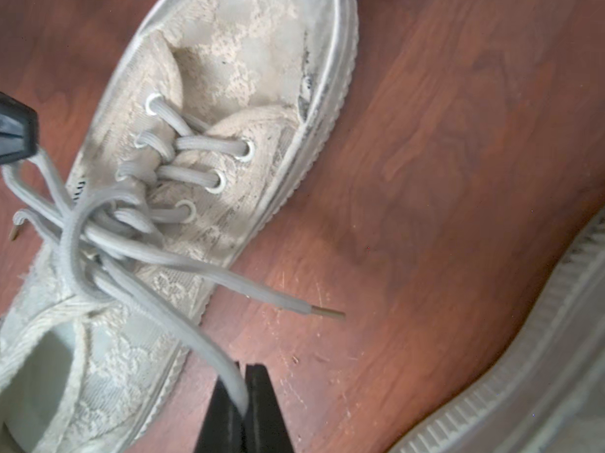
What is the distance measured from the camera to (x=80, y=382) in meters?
0.109

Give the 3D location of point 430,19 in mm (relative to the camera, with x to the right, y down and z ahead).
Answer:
(61, -95, 169)

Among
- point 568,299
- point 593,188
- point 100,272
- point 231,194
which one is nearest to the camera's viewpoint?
point 100,272

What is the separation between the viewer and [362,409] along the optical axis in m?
0.177

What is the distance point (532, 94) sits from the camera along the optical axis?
173 millimetres

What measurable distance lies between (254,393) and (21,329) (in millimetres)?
92

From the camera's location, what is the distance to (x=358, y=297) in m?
0.175

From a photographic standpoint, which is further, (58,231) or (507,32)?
(507,32)

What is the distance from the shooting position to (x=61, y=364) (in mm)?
112

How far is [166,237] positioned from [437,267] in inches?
5.03

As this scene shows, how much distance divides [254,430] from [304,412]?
4.54 inches

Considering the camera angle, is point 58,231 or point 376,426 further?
point 376,426

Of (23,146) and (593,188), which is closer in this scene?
(23,146)

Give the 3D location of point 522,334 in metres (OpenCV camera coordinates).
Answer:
(0.094, 0.043, 0.170)

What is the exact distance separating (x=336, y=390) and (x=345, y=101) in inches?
5.32

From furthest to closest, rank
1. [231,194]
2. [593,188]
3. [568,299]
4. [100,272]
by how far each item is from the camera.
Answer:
[593,188] → [568,299] → [231,194] → [100,272]

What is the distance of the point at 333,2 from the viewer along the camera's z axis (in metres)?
0.120

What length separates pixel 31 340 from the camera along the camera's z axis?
0.105m

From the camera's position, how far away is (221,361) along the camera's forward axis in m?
0.090

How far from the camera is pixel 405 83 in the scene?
0.170m

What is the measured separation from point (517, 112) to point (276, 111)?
0.121 meters

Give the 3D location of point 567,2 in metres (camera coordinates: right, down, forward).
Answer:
(0.121, -0.098, 0.171)

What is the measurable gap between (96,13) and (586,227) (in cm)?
26.4
